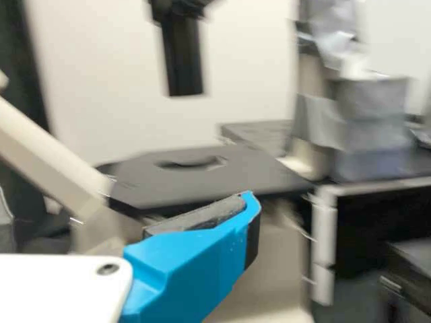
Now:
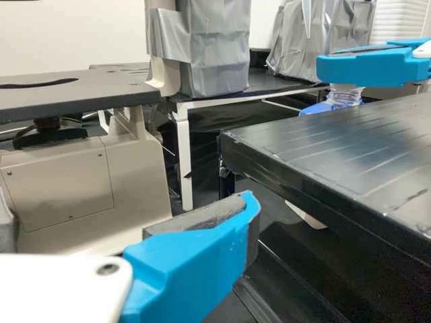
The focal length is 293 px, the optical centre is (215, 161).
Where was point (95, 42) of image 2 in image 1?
[225, 103]
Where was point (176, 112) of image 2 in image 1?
[318, 196]
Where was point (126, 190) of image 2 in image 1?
[262, 275]
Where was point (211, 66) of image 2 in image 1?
[364, 152]
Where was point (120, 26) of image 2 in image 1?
[249, 89]
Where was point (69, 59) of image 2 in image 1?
[203, 119]
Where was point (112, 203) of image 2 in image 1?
[247, 286]
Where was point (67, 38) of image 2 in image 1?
[203, 101]
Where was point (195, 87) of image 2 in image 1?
[343, 172]
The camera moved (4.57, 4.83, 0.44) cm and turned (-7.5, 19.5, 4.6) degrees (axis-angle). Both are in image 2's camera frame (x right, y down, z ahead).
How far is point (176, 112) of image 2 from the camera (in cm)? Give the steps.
Match in image 1: (318, 196)
Lens distortion: small
With the camera's turn undone = (318, 196) rotated by (7.5, -19.5, -4.6) degrees = (215, 152)
Parallax in y = 152 − 112 = 40 px
Pixels from centre = 152 − 161 = -9 px
Depth = (focal length × move down − pixels from centre × move ahead) / parallax = (293 × 4.83 − (-9) × 0.44) / 40 = (1415.19 − (-3.96)) / 40 = 1419.15 / 40 = 35.5 cm
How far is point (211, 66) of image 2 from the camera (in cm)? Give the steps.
Match in image 1: (364, 152)
Lens distortion: small
With the camera's turn undone = (364, 152) rotated by (7.5, -19.5, -4.6) degrees = (252, 109)
Parallax in y = 109 − 66 = 43 px
Pixels from centre = 109 − 161 = -52 px
Depth = (focal length × move down − pixels from centre × move ahead) / parallax = (293 × 4.83 − (-52) × 0.44) / 43 = (1415.19 − (-22.88)) / 43 = 1438.07 / 43 = 33.4 cm
